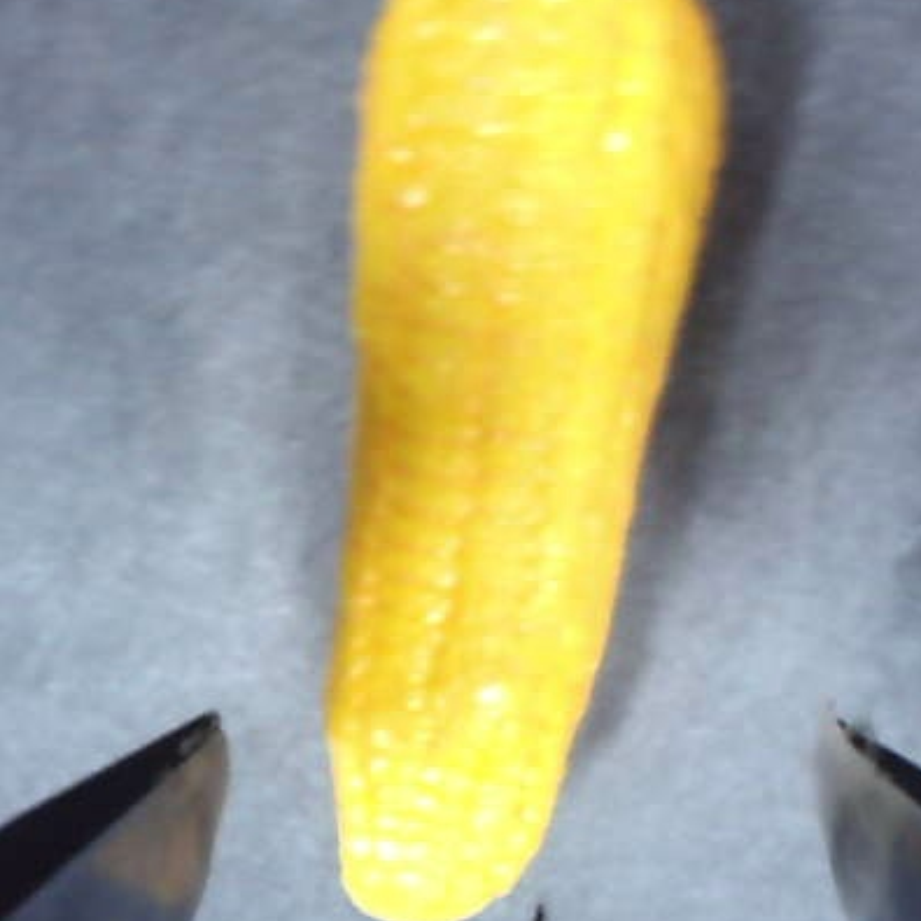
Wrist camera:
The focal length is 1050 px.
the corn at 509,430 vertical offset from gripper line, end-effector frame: up by 41 mm
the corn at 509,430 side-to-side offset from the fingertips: left by 3 mm
